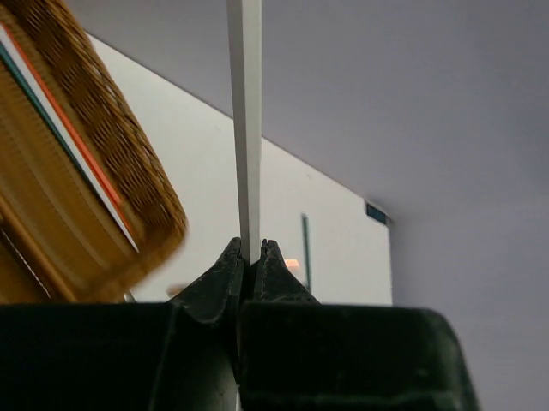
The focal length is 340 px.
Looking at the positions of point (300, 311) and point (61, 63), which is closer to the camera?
point (300, 311)

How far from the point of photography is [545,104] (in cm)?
42.9

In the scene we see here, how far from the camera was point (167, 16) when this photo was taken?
13.43 inches

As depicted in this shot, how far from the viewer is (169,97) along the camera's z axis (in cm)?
42.7

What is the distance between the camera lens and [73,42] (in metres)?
0.291

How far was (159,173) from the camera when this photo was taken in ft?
1.072

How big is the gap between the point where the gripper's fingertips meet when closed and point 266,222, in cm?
36.3

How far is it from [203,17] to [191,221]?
0.226 meters

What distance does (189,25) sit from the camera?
0.350 metres

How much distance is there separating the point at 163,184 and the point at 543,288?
728 mm

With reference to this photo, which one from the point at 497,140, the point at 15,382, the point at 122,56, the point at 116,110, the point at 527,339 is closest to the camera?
the point at 15,382

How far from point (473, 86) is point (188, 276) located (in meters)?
0.415

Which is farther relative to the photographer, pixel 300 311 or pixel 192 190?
pixel 192 190

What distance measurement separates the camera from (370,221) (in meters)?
0.758

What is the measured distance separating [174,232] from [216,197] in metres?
0.130

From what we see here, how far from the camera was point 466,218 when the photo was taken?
769 millimetres

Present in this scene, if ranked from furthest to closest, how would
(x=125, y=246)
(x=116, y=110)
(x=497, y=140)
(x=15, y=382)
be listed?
(x=497, y=140)
(x=125, y=246)
(x=116, y=110)
(x=15, y=382)

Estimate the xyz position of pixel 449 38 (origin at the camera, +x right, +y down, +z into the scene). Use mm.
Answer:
(188, -176, 345)

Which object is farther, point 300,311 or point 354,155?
point 354,155

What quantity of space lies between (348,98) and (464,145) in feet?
0.739

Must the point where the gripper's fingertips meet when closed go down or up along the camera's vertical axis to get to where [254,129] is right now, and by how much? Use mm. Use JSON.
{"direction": "up", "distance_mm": 36}

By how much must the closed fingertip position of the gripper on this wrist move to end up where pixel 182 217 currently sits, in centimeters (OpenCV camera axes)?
(-8.0, -0.8, 18.5)

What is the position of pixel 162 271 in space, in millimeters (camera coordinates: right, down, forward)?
(-118, 71, 376)

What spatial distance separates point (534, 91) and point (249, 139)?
480 millimetres

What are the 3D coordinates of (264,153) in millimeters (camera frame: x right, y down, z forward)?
(-5, -88, 539)

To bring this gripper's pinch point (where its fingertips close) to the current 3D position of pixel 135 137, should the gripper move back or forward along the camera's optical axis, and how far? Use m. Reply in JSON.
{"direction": "forward", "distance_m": 0.168}

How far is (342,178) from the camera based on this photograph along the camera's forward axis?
0.670 meters
